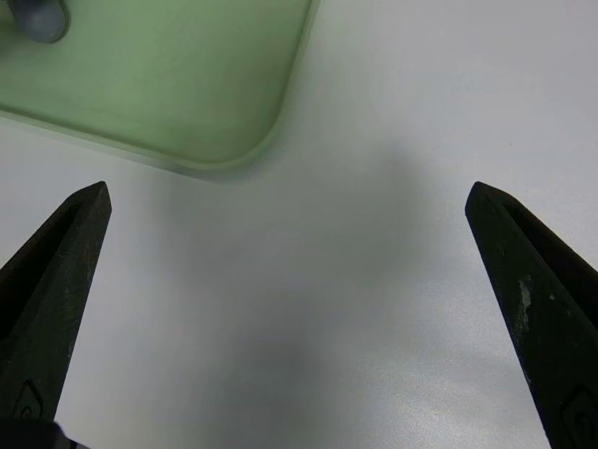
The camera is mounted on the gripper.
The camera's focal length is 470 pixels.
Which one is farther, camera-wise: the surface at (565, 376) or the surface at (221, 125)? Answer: The surface at (221, 125)
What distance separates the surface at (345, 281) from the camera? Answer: 21.0 cm
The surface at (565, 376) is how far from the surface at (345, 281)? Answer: 13.1 cm
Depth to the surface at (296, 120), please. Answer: 21.7 cm
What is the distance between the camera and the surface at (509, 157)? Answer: 20.7 cm
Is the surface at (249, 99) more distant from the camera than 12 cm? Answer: Yes
